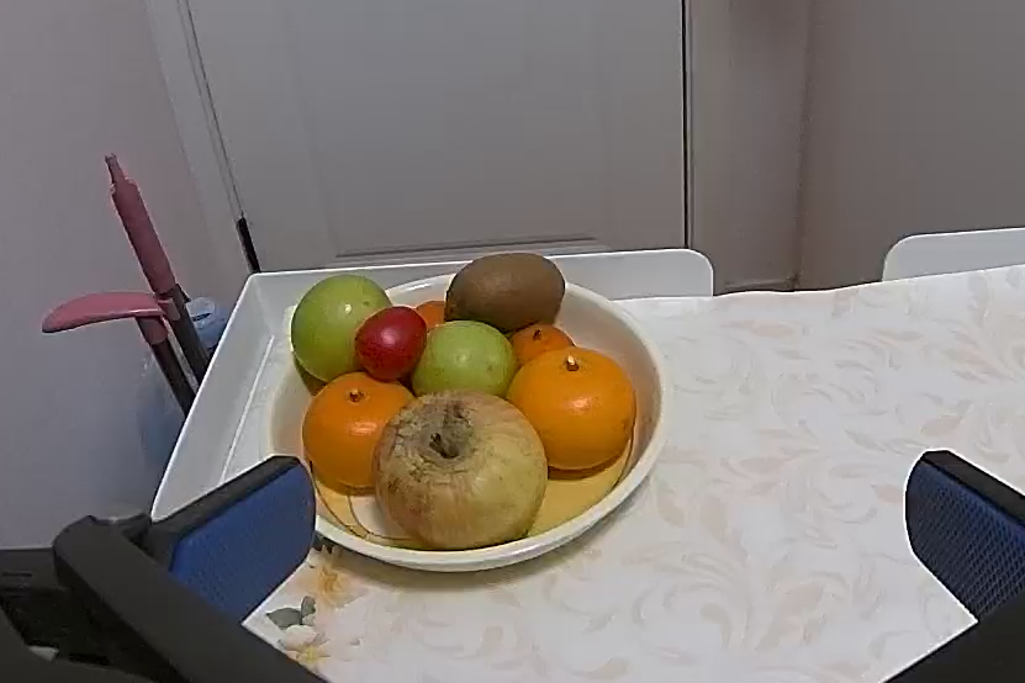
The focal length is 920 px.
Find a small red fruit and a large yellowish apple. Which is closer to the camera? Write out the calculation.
Small red fruit: at (390, 342), depth ≈ 41.3 cm
Large yellowish apple: at (458, 465), depth ≈ 35.5 cm
Depths: 35.5 < 41.3
Closer to the camera: large yellowish apple
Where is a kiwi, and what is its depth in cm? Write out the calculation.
Position in the image: (505, 291)
Endpoints: (447, 293), (565, 293)
Span in the image = 565 - 447 = 118 px
Actual span ≈ 6.1 cm
Depth = focal length * actual span / span in the image = 920 * 6.1 / 118 = 47.6 cm
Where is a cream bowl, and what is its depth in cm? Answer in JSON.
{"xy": [640, 388], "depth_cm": 45.3}
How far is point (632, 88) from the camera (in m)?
1.392
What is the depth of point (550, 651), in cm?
35.0
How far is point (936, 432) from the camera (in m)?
0.440
